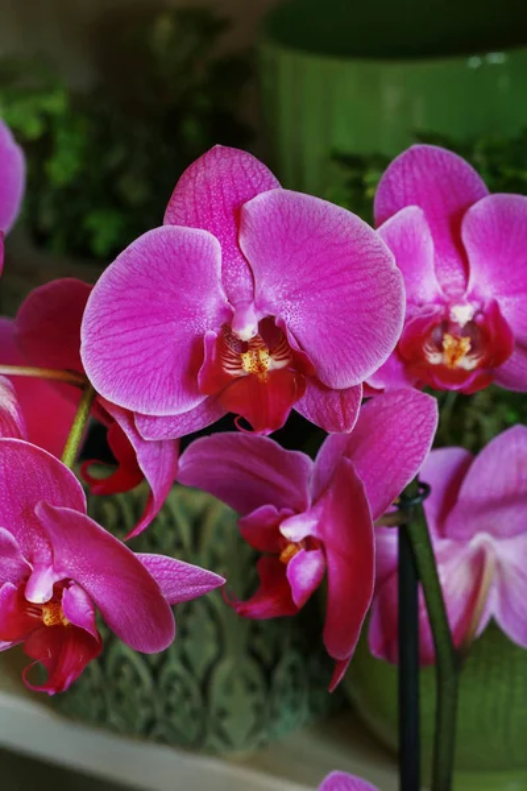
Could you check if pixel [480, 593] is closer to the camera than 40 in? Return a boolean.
True
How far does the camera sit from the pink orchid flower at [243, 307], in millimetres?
480 mm
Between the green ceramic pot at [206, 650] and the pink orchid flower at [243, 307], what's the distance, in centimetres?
31 cm
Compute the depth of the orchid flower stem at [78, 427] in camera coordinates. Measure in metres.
0.47 m
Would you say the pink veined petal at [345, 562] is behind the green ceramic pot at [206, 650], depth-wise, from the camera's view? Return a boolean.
False
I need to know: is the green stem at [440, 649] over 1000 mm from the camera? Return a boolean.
False
